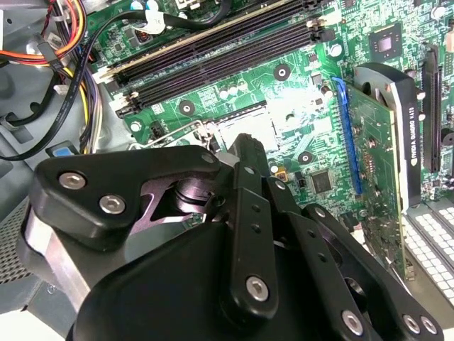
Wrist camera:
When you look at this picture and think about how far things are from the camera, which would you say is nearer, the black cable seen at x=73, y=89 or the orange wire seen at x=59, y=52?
The orange wire is closer to the camera.
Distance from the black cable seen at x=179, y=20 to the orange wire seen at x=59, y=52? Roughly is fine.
71 mm
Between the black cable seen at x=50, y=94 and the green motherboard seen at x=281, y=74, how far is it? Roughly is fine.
~177 mm
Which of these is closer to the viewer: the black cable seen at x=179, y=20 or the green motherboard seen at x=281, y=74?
Looks like the black cable.
